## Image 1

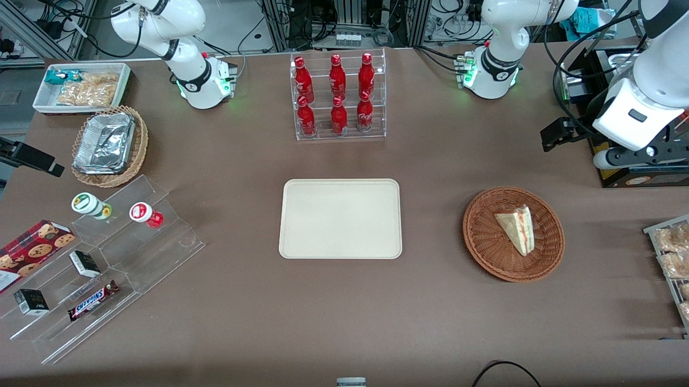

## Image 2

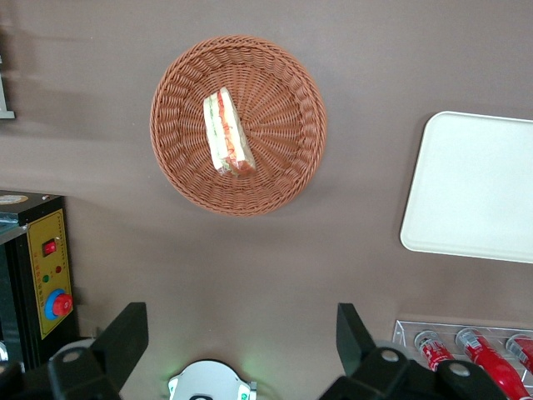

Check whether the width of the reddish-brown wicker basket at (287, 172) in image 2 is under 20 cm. No.
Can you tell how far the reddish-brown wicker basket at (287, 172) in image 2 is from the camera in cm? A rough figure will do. 59 cm.
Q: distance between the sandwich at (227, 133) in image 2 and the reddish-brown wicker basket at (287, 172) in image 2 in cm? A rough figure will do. 15 cm.
